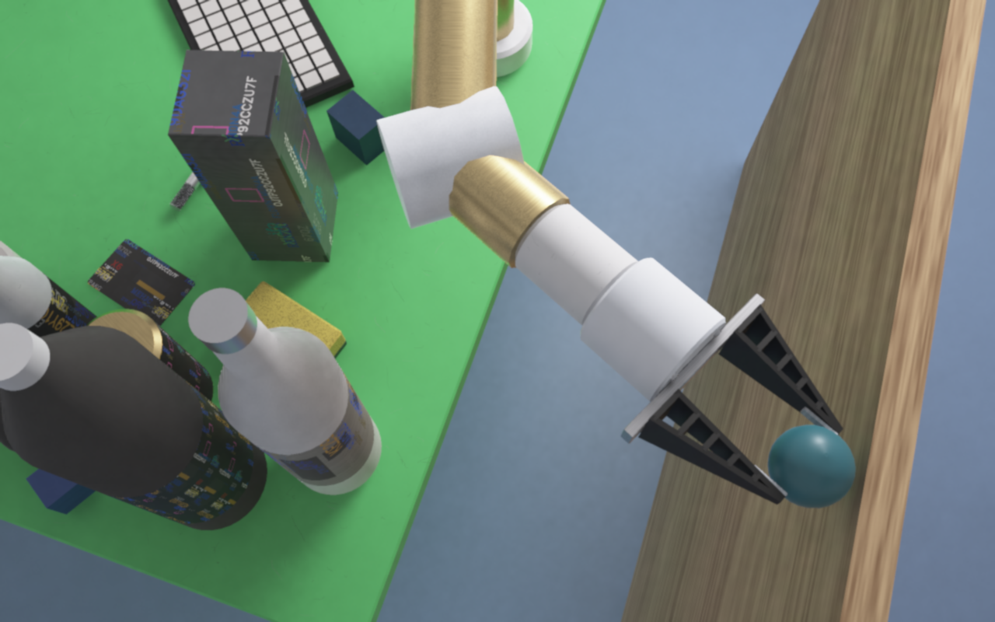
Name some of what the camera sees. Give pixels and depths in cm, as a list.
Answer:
- box (256, 152): 60.2 cm
- block (357, 127): 77.2 cm

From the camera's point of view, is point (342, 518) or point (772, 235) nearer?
point (342, 518)

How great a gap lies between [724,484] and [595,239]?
400 millimetres

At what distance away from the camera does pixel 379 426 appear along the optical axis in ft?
2.33

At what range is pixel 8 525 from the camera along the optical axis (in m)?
1.31

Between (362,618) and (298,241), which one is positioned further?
(298,241)

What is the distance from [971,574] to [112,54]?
134.6 centimetres

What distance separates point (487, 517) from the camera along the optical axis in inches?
51.36

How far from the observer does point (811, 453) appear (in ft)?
1.28

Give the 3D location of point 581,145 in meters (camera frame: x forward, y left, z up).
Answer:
(1.557, -0.155, 0.307)

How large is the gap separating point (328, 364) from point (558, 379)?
2.911ft

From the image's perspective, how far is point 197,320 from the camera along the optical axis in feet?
1.39

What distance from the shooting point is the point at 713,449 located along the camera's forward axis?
41.6 centimetres

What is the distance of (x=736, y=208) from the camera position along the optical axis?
1415 millimetres

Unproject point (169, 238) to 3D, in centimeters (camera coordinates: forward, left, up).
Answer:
(78.2, 30.6, 6.8)

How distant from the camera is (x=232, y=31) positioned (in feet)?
2.80

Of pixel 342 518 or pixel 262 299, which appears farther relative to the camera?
pixel 262 299

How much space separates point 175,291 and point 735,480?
1.804 ft
